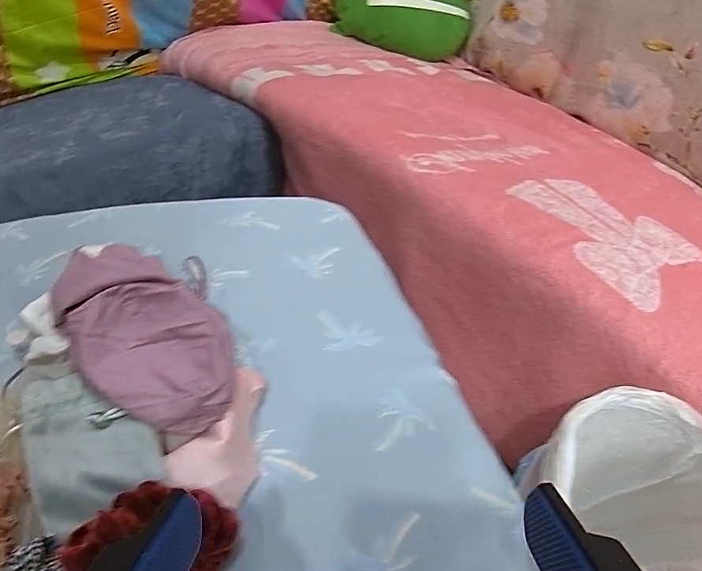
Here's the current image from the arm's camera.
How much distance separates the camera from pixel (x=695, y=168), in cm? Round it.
Approx. 81 centimetres.

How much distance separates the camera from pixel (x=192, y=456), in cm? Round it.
Approx. 22 centimetres.

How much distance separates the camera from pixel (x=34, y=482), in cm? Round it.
Approx. 19 centimetres.

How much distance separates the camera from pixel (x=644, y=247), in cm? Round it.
Approx. 51 centimetres.

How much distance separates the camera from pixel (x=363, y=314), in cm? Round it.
Approx. 39 centimetres.

